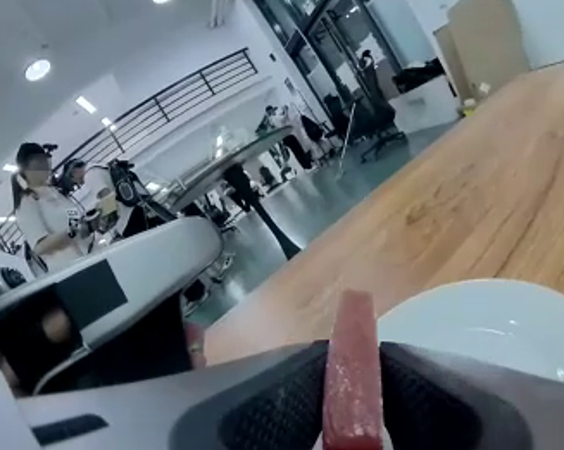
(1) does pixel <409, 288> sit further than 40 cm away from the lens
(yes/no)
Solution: No
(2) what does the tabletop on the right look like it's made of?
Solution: it looks like it's made of wood.
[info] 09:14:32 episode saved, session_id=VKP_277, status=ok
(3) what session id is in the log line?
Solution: the session id is VKP_277.
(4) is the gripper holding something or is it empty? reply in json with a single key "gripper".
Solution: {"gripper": "holding something"}
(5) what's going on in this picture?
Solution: a gripper holds a reddish block-like object near a white dish on a wooden table, with people and office chairs in a big bright room behind it.
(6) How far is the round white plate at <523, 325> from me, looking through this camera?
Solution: 9 cm
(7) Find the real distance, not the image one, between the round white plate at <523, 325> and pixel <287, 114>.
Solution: 628 cm
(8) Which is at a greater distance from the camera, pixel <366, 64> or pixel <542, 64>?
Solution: Pixel <366, 64>
